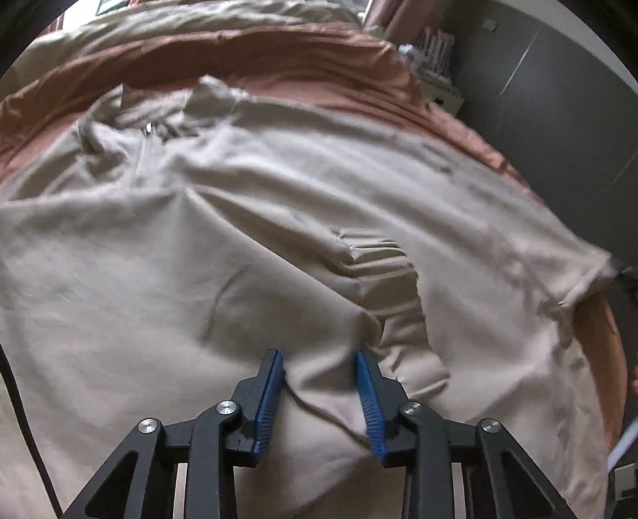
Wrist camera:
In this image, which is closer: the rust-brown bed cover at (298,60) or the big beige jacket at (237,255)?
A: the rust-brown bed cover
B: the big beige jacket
B
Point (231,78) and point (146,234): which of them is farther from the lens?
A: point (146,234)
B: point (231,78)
B
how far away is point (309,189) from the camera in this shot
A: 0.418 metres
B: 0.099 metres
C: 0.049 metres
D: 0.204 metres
D
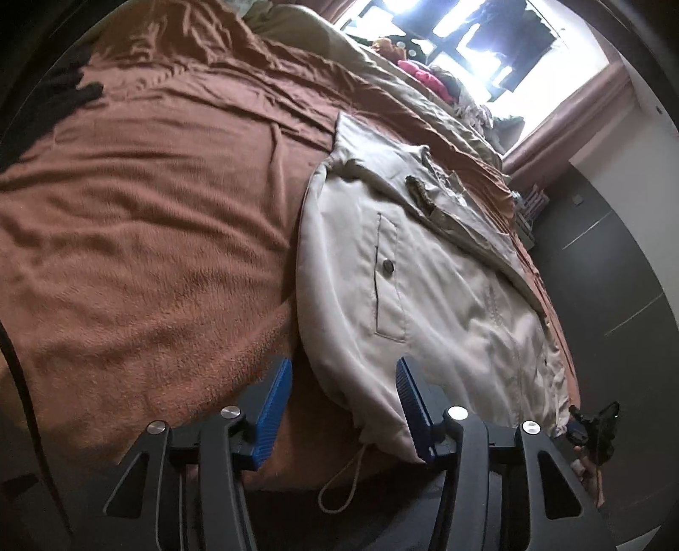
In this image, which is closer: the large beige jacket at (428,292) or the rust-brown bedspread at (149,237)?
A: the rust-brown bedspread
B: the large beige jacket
A
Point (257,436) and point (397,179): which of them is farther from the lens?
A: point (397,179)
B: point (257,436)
A
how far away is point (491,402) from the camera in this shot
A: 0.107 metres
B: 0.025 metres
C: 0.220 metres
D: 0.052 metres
C
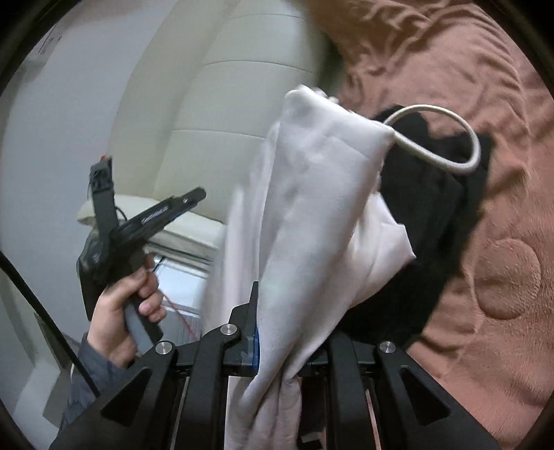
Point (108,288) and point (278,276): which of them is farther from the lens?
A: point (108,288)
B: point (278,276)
A
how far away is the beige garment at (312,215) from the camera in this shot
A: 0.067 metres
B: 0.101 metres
A
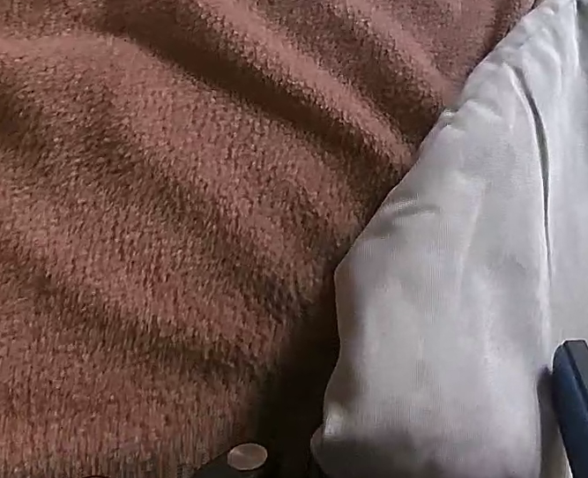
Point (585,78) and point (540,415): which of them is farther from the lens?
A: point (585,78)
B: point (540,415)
A
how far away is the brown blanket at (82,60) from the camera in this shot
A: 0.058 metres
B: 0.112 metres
B
